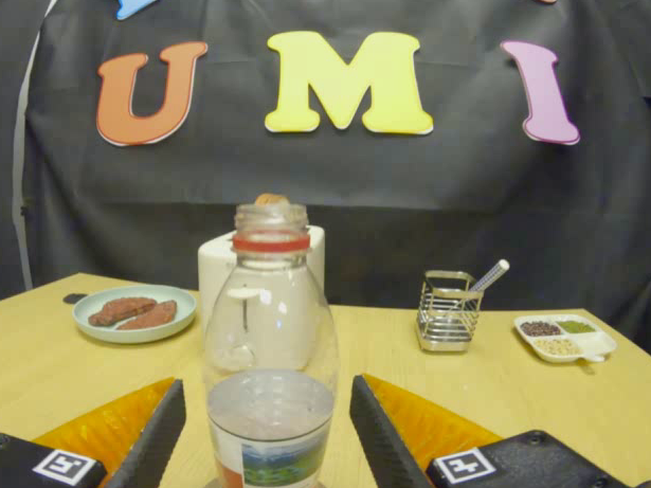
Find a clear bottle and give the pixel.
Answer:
[270, 365]

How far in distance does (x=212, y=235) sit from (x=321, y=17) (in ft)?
2.09

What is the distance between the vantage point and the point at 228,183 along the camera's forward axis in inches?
27.15

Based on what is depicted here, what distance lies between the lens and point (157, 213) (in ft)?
2.35

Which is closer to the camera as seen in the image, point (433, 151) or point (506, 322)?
point (506, 322)

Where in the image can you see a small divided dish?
[564, 337]

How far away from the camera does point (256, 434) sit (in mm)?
120

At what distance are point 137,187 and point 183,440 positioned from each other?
0.68 m

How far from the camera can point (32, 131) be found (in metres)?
0.74

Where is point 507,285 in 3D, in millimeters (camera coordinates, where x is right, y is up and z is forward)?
(380, -92, 644)

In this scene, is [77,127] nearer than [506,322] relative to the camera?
No

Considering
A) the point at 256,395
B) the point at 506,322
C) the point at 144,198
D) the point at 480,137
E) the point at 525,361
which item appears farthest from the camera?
the point at 144,198

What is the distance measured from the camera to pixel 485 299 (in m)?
0.65

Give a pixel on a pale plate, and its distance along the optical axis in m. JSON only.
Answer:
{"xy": [134, 313], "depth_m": 0.494}

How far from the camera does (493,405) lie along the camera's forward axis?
28.7 centimetres

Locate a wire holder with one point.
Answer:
(448, 311)

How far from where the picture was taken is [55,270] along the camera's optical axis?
2.557 ft

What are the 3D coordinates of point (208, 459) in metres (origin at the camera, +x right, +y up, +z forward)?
(-0.089, -0.209, 0.225)

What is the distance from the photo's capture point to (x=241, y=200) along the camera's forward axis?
27.06 inches

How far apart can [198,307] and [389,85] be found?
0.61 m

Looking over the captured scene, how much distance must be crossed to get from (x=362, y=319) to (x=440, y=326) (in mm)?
123
